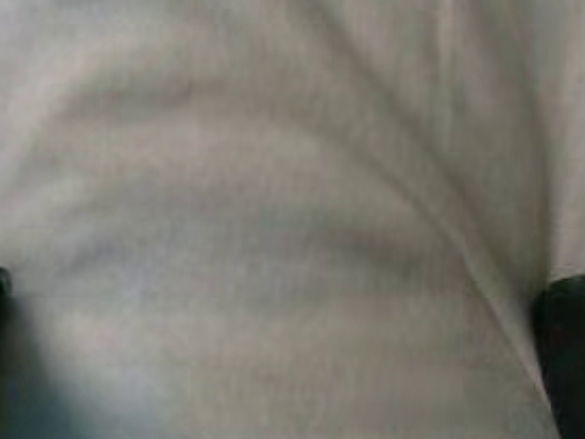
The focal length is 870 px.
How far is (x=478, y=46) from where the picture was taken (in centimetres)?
10.6

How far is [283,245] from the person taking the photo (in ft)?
0.31

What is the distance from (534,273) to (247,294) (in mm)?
33

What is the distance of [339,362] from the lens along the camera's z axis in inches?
3.60

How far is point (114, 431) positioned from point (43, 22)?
46 mm

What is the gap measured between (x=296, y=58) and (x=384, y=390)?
0.04 metres

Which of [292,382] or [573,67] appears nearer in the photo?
[292,382]

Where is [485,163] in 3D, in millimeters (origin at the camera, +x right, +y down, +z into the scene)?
(22, -6, 105)

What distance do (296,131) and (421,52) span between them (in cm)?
1.8

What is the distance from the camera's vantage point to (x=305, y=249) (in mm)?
95

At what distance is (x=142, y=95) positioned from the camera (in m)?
0.10

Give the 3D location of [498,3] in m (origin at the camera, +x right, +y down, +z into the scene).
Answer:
(0.024, -0.025, 0.108)

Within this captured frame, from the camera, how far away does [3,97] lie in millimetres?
96

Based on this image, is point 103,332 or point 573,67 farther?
point 573,67

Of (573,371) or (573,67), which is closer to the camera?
(573,371)

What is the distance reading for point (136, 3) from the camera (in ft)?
0.32

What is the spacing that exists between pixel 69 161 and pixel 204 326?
0.075 ft

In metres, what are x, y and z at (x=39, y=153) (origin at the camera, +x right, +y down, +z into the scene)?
(-0.028, -0.007, 0.094)

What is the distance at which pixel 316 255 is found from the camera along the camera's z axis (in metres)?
0.10

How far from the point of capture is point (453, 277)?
98 millimetres
